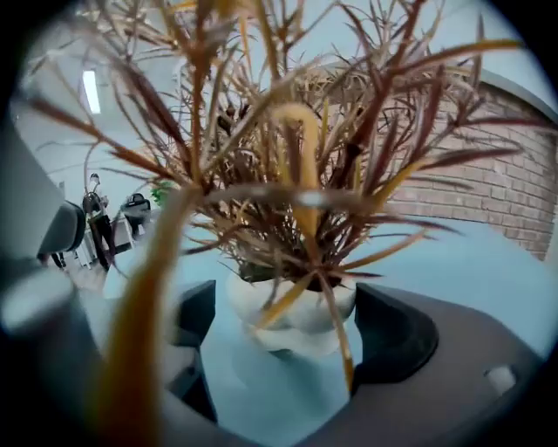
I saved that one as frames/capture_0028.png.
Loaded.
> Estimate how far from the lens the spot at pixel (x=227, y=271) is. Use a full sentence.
The spot at pixel (x=227, y=271) appears at a camera distance of 20.8 cm.
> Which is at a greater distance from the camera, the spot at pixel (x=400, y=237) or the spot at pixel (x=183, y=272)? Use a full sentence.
Seen from the camera, of the spot at pixel (x=400, y=237) and the spot at pixel (x=183, y=272) the further one is the spot at pixel (x=400, y=237).
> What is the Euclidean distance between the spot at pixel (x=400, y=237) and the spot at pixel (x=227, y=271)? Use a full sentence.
The actual distance between the spot at pixel (x=400, y=237) and the spot at pixel (x=227, y=271) is close to 38.7 cm.
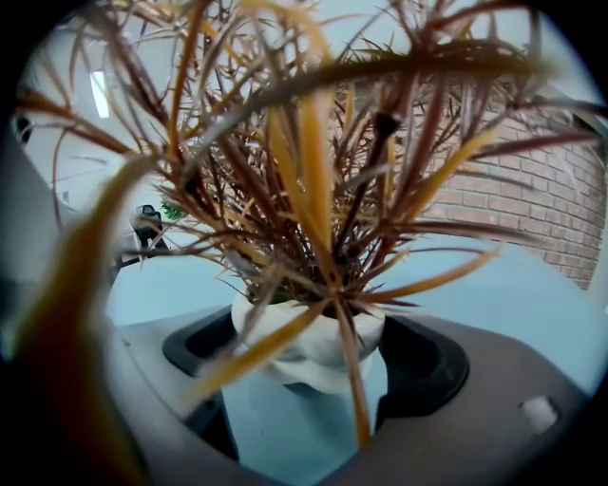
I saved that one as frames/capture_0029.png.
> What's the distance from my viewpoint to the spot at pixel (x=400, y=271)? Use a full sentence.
By my estimate, the spot at pixel (x=400, y=271) is 21.5 cm from the camera.
